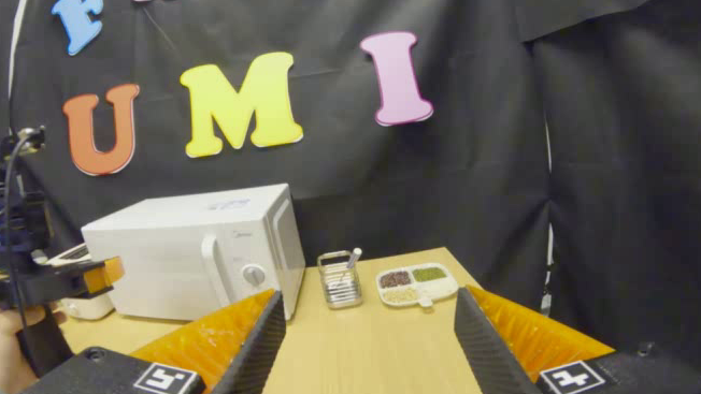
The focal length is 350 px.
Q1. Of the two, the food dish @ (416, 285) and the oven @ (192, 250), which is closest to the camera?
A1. oven

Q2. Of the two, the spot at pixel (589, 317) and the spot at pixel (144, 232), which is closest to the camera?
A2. spot at pixel (144, 232)

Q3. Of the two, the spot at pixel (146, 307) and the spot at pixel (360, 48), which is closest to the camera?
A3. spot at pixel (146, 307)

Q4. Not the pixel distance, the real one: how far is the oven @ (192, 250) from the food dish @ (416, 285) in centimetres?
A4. 44

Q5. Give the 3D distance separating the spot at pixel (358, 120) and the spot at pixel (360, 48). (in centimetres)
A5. 24

